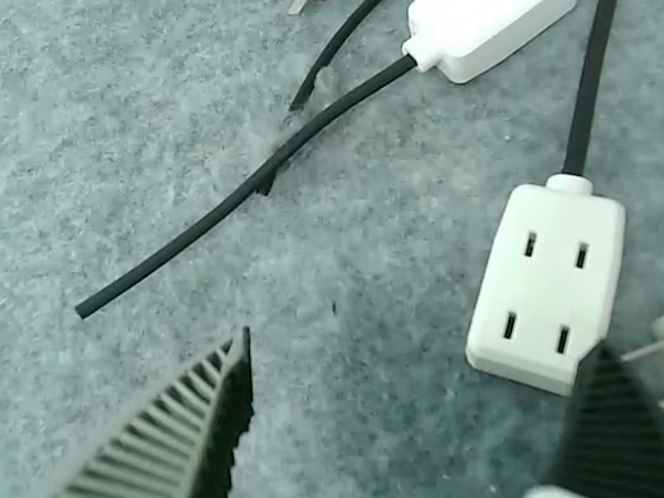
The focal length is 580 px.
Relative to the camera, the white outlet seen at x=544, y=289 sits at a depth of 14cm.
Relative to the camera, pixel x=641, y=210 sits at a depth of 16cm.
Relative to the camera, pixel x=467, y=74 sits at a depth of 19cm.
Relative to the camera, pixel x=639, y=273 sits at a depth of 16cm.
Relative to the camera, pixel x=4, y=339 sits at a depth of 20cm.
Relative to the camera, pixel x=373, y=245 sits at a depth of 18cm.
